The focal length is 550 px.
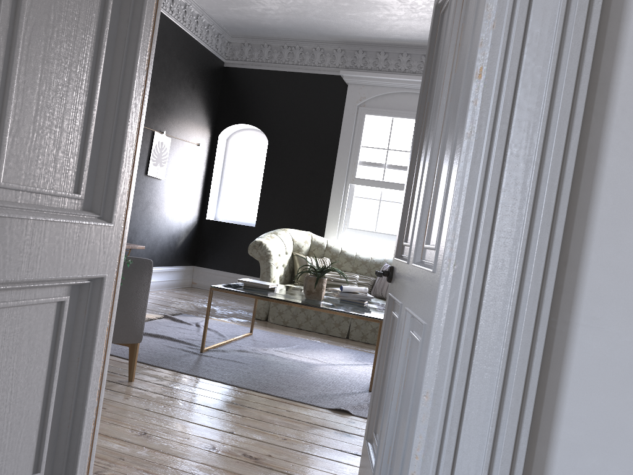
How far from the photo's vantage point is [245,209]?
344 inches

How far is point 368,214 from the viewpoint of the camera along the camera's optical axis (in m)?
7.85

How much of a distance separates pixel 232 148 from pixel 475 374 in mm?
8343

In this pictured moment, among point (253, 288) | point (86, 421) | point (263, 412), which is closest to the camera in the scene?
point (86, 421)

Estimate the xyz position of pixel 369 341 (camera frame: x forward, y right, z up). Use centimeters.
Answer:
(611, 59, -103)

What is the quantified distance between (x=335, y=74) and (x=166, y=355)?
528 cm

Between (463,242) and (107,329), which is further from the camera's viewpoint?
(107,329)

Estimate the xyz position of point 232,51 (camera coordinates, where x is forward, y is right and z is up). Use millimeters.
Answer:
(8413, -1286, 3020)

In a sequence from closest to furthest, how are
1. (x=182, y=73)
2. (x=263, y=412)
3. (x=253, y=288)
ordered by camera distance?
(x=263, y=412) → (x=253, y=288) → (x=182, y=73)

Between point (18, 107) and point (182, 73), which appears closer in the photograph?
point (18, 107)

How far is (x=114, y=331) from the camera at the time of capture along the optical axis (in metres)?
3.39

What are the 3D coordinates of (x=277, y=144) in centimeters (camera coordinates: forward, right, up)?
(825, -58, 157)

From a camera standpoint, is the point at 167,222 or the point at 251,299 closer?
the point at 167,222

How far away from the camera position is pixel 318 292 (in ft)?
15.2

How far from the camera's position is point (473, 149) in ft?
2.77

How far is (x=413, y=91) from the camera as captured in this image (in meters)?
7.60

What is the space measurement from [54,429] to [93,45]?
1.16 m

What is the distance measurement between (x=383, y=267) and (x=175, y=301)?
267cm

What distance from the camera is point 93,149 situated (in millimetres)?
1657

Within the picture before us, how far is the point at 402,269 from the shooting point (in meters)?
2.26

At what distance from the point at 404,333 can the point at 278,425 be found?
1.43 meters

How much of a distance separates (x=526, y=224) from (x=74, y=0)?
135cm

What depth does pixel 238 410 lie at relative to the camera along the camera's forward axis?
10.8 ft
